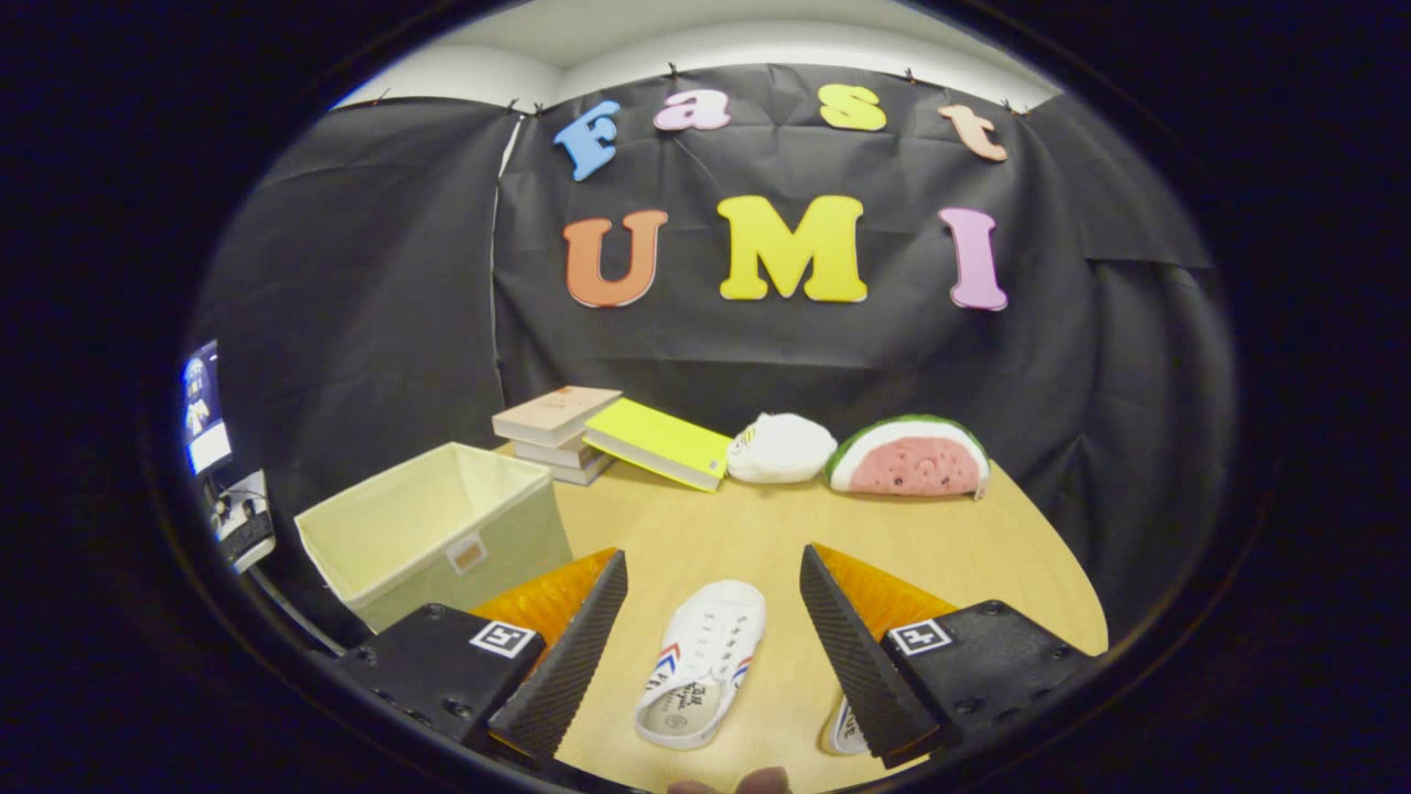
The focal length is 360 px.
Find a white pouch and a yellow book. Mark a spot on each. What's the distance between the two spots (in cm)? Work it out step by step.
White pouch: at (781, 447), depth ~ 59.1 cm
Yellow book: at (659, 441), depth ~ 62.7 cm
Difference in the image plane ~ 21.0 cm
Depth difference = 62.7 - 59.1 = 3.6 cm
Total distance = sqrt(difference in the image plane**2 + depth difference**2) = sqrt(21.0**2 + 3.6**2) = 21.3 cm
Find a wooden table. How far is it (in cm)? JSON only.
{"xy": [970, 551], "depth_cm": 34.9}
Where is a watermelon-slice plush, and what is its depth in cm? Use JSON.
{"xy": [911, 457], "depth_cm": 51.9}
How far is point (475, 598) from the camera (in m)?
0.215
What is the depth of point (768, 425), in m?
0.617
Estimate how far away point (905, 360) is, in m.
0.782
